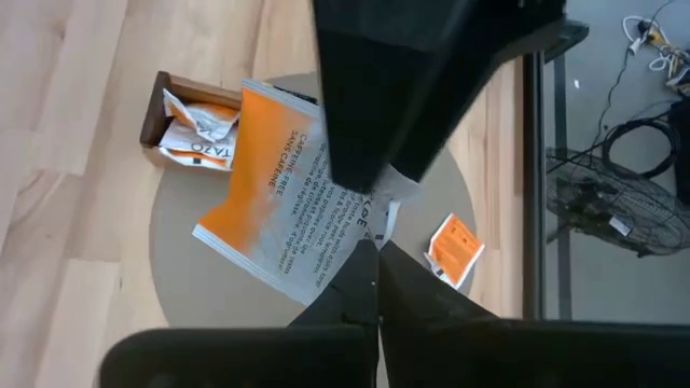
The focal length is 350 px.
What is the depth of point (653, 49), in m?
2.05
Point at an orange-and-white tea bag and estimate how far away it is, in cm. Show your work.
Position in the image: (285, 205)
Opposite edges: (233, 175), (385, 230)
Span in the image = sqrt((385 - 233)**2 + (230 - 175)**2) = 162 px
Actual span ~ 5.4 cm
Depth = focal length * actual span / span in the image = 350 * 5.4 / 162 = 11.7 cm
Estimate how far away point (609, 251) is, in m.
1.66
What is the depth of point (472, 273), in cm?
44.5
